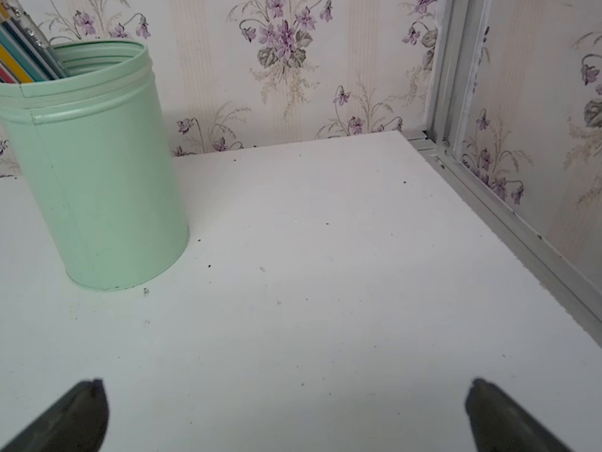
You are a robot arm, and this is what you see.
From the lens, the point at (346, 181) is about 41.4 cm away.
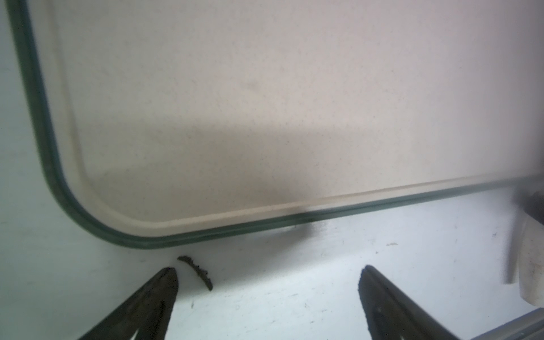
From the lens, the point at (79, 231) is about 8.2 cm away.
